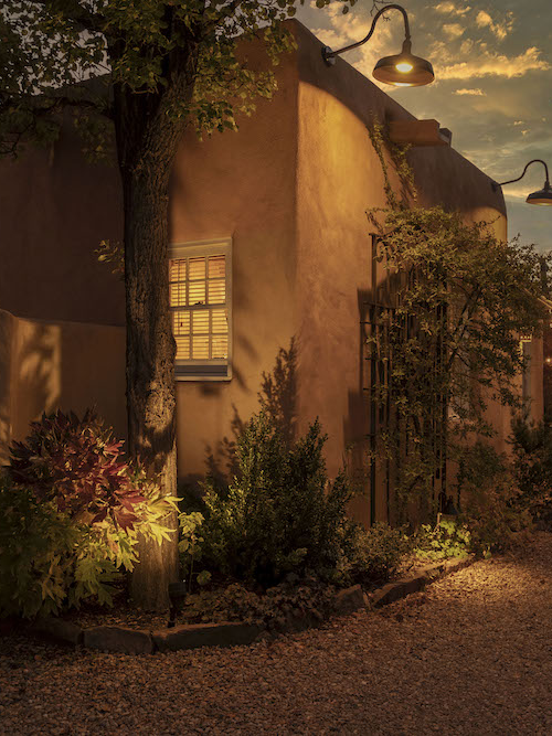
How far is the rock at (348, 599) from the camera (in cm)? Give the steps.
Edge pixels: (333, 605), (367, 596)
Physical size ≈ 21.4 cm
Size in the image = sqrt((367 - 333)^2 + (605 - 596)^2) = 35 px
Focal length ≈ 750 px
Depth = focal length * physical size / size in the image = 750 * 21.4 / 35 = 458.6 cm
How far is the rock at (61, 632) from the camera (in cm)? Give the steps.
Edge pixels: (35, 622), (83, 638)
Physical size ≈ 26.2 cm
Size in the image = sqrt((83 - 35)^2 + (638 - 622)^2) = 51 px
Depth = focal length * physical size / size in the image = 750 * 26.2 / 51 = 385.3 cm
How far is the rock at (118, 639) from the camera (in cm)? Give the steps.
Edge pixels: (83, 636), (153, 643)
Physical size ≈ 36.2 cm
Size in the image = sqrt((153 - 83)^2 + (643 - 636)^2) = 70 px
Depth = focal length * physical size / size in the image = 750 * 36.2 / 70 = 387.9 cm
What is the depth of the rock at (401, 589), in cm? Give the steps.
Edge pixels: (368, 602), (426, 578)
Physical size ≈ 41.1 cm
Size in the image = sqrt((426 - 368)^2 + (602 - 578)^2) = 63 px
Depth = focal length * physical size / size in the image = 750 * 41.1 / 63 = 489.3 cm
